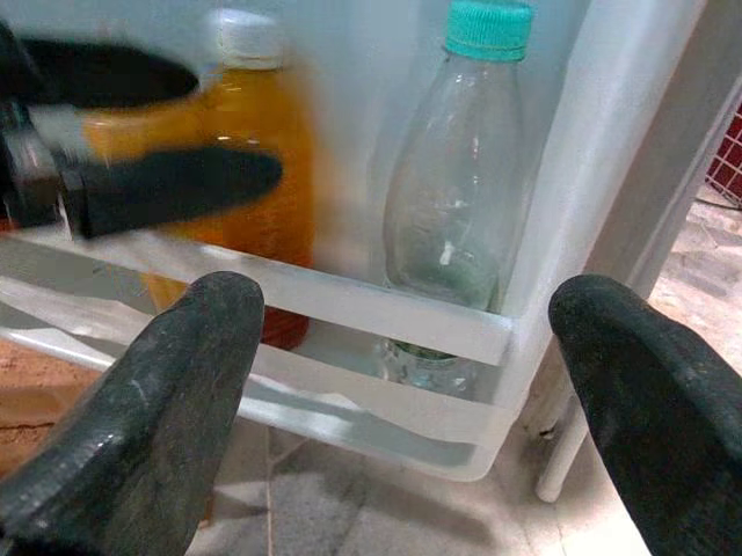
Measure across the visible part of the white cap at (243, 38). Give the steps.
Physical span: about 3.0 cm
Edges: (212, 35), (285, 44)
Span in pixels = sqrt((285 - 212)^2 + (44 - 35)^2) = 74 px
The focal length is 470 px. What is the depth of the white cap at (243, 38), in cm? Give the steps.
Depth = focal length * physical span / span in pixels = 470 * 3.0 / 74 = 19.1 cm
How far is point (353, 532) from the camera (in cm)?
51.2
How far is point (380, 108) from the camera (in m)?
0.216
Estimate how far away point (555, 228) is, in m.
0.172
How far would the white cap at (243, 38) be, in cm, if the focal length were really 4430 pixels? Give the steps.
Depth = focal length * physical span / span in pixels = 4430 * 3.0 / 74 = 179.6 cm
